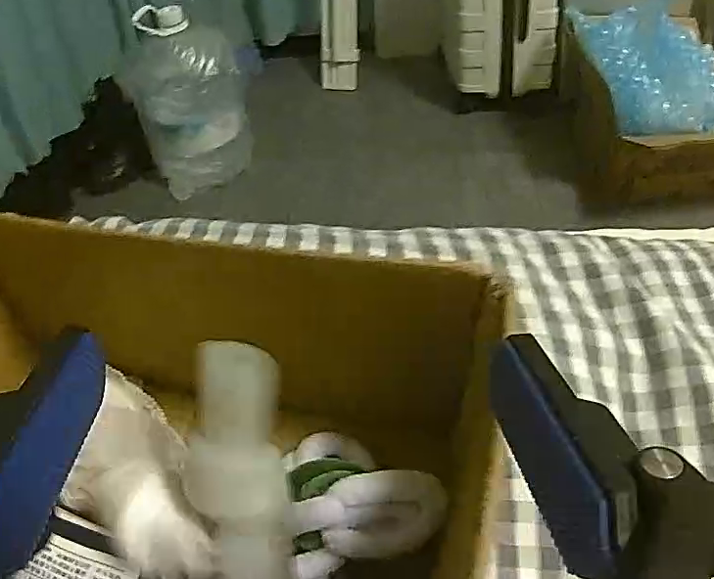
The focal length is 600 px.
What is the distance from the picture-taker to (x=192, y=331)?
0.23 metres

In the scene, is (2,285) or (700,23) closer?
(2,285)

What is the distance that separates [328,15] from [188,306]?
165.3cm

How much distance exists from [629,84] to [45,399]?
1.26 m

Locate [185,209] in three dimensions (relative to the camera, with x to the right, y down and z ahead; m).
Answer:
(-0.416, -0.189, 1.423)

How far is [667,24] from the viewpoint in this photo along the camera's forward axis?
3.521 feet

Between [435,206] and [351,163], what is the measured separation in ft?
0.88

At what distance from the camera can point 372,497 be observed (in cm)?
18.5

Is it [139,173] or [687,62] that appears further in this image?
[139,173]

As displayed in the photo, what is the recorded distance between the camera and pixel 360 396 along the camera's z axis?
239 mm

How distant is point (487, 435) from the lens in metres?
0.15

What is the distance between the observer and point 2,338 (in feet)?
0.81

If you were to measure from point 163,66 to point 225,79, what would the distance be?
15.5 centimetres

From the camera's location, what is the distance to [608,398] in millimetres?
258

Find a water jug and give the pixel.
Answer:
(193, 106)

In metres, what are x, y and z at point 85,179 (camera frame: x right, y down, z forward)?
(-0.705, -0.271, 1.444)

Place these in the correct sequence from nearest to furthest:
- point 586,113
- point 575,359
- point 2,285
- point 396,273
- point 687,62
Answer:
1. point 396,273
2. point 2,285
3. point 575,359
4. point 687,62
5. point 586,113

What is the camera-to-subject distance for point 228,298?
20.5 cm
